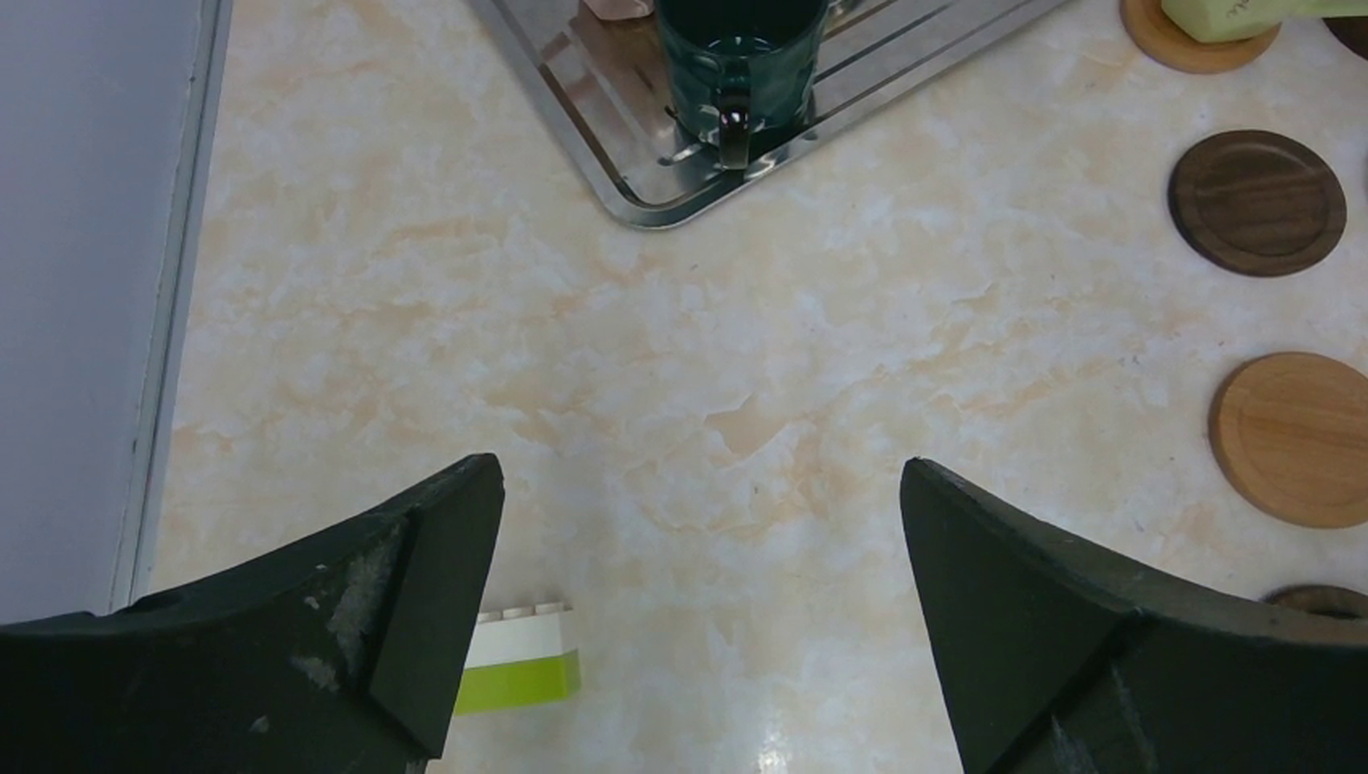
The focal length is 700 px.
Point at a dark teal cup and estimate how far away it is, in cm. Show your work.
Location: (742, 44)
Edges: (670, 84), (812, 84)
Size in the image = 812 - 670 = 142 px
Real size ≈ 7.7 cm
Depth = focal length × real size / size in the image = 700 × 7.7 / 142 = 38.0 cm
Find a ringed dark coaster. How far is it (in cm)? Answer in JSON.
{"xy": [1255, 194], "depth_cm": 38.4}
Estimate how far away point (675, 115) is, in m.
0.42
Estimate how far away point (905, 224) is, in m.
0.40
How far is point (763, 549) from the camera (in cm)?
35.6
